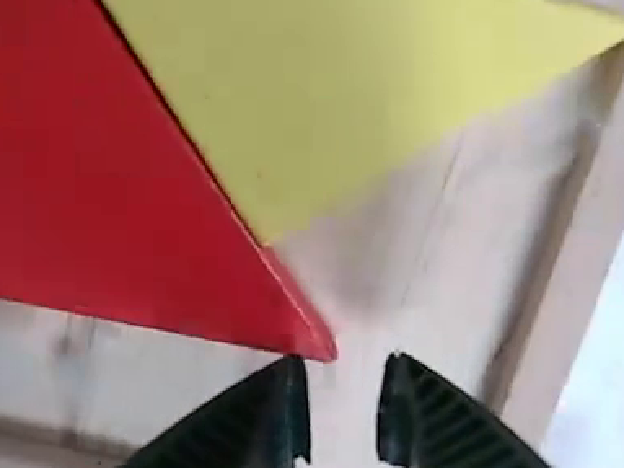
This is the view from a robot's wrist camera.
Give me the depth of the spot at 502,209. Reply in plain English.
From the lens, the spot at 502,209 is about 140 millimeters away.
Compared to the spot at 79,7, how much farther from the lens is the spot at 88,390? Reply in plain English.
How much farther the spot at 88,390 is than the spot at 79,7 from the camera: 22 millimeters.
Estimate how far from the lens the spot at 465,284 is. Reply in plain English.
Relative to the camera, the spot at 465,284 sits at a depth of 144 millimeters.
